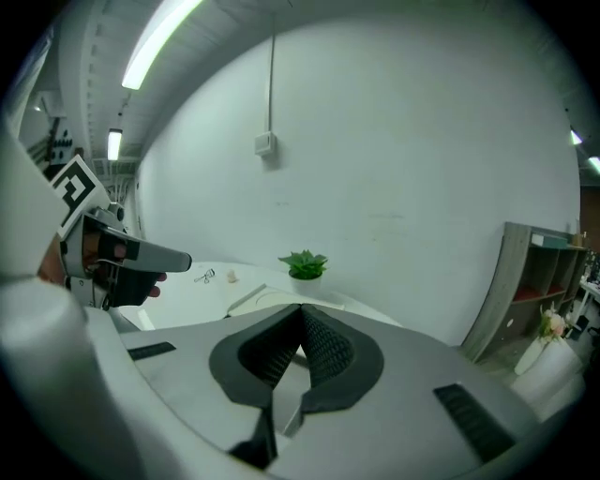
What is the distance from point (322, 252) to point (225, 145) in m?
0.778

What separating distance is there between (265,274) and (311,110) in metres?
0.745

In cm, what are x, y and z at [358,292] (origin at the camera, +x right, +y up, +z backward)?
(23.9, -22.3, -54.3)

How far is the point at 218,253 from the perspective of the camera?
2.779ft

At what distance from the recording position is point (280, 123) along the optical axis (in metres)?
0.518

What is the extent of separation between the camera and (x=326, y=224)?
54.1 centimetres

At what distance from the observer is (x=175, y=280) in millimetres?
537

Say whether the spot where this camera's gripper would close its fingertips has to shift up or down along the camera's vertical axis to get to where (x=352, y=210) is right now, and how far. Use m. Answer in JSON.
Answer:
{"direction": "up", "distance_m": 0.154}

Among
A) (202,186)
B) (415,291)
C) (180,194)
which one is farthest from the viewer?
(180,194)

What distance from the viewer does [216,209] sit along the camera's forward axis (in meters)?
0.777

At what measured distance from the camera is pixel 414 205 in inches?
15.85

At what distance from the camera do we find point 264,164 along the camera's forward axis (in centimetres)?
59.0

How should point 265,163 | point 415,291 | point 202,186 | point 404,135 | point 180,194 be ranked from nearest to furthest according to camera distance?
point 404,135 → point 415,291 → point 265,163 → point 202,186 → point 180,194

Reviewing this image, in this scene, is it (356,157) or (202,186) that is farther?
(202,186)

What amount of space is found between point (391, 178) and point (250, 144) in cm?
63.5

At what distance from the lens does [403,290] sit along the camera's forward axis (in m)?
0.467

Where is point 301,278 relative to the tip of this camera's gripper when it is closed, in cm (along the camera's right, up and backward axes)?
(0.8, -7.2, -31.9)

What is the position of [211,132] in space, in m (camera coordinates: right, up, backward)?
(-0.569, 0.672, -0.687)

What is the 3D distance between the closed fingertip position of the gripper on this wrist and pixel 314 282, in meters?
0.313

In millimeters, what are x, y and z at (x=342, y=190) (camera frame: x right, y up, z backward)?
(152, 174, -491)

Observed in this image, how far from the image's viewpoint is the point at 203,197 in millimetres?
809

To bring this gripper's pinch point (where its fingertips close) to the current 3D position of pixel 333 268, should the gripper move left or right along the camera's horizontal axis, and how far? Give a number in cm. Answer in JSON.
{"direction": "right", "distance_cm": 14.0}

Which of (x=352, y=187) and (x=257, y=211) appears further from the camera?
(x=257, y=211)

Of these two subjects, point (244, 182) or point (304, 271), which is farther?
point (244, 182)

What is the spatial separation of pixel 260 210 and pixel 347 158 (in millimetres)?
435

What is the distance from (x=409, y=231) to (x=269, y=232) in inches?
22.58

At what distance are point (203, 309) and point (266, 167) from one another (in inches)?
24.19
